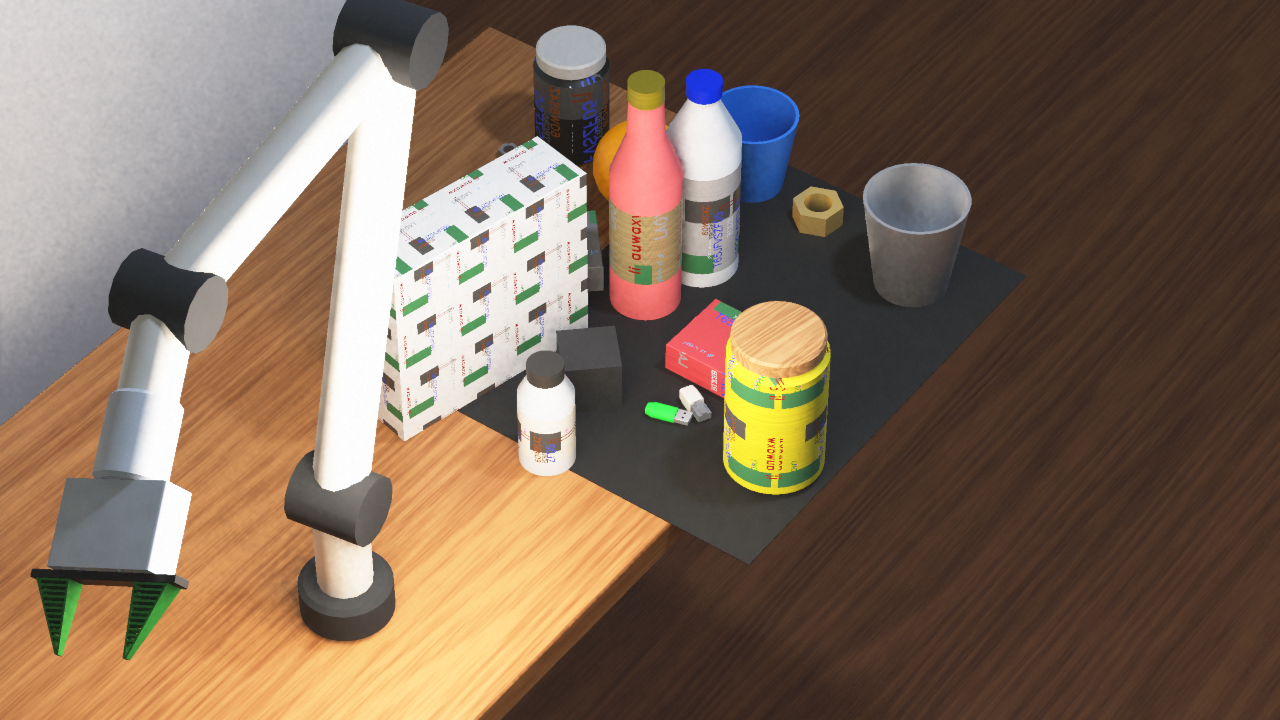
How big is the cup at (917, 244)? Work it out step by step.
Real span ≈ 11.9 cm
Edge pixels: (917, 163), (917, 306)
Apparent span = 306 - 163 = 143 px
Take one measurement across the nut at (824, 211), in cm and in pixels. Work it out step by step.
Real span ≈ 4.2 cm
Edge pixels: (793, 210), (842, 213)
Apparent span = √((842 - 793)² + (213 - 210)²) = 49 px
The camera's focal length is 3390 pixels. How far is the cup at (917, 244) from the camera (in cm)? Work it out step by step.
Distance = focal length · real span / apparent span = 3390 · 11.9 / 143 = 282.1 cm
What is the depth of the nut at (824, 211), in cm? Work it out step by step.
Distance = focal length · real span / apparent span = 3390 · 4.2 / 49 = 290.6 cm
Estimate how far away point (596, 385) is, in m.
2.726
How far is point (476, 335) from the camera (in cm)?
270.8
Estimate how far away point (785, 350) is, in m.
2.590
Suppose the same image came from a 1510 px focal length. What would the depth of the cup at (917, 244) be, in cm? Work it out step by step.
Distance = focal length · real span / apparent span = 1510 · 11.9 / 143 = 125.7 cm
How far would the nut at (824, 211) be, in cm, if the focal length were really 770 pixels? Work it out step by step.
Distance = focal length · real span / apparent span = 770 · 4.2 / 49 = 66.0 cm
